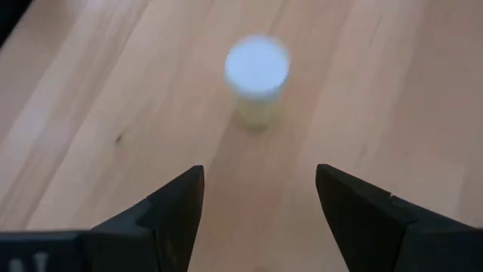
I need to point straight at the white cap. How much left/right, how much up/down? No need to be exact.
left by 0.00 m; up by 0.05 m
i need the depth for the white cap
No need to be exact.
around 0.09 m
